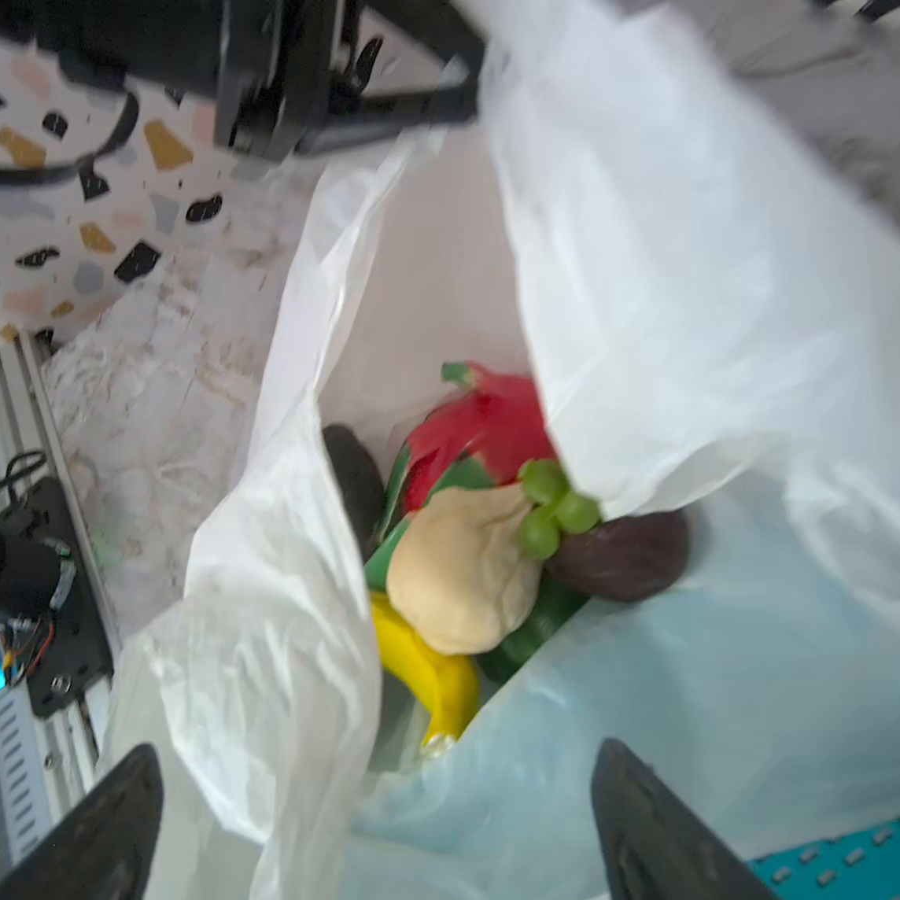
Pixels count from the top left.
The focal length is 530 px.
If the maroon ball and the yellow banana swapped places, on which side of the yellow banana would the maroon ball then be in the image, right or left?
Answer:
Left
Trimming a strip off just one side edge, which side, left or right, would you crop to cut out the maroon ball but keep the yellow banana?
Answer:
Right
